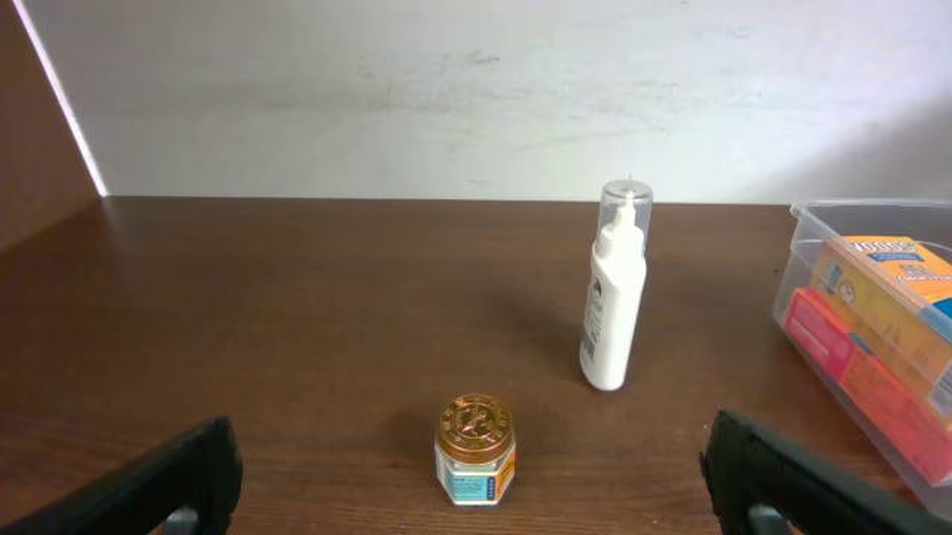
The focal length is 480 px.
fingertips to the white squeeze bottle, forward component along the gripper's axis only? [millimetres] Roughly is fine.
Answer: 197
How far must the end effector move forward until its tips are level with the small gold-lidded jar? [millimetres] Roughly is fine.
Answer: 120
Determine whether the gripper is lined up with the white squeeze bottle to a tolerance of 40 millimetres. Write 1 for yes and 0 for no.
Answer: 0
